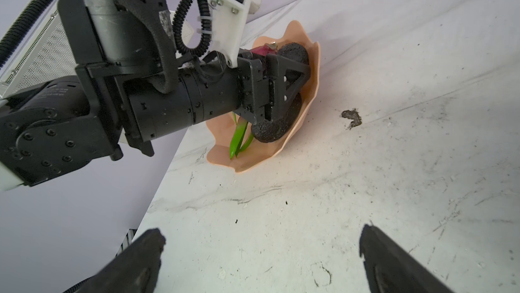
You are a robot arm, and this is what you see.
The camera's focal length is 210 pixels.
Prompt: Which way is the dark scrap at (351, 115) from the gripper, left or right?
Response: right

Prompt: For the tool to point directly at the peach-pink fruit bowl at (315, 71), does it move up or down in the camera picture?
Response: up

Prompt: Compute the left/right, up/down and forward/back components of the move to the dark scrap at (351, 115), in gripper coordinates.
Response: right by 12.0 cm, down by 3.2 cm and forward by 18.8 cm

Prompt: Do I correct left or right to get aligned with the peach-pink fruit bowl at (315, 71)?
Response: right

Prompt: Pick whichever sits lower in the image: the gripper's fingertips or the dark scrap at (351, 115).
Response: the gripper's fingertips

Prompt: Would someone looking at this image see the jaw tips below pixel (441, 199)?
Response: yes

